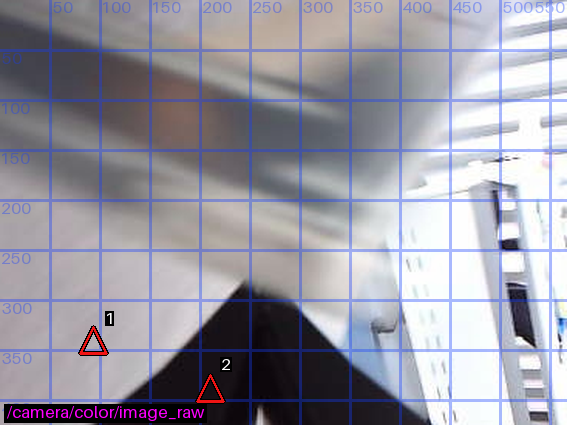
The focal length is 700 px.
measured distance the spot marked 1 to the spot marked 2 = 207 mm
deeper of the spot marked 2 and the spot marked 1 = the spot marked 1
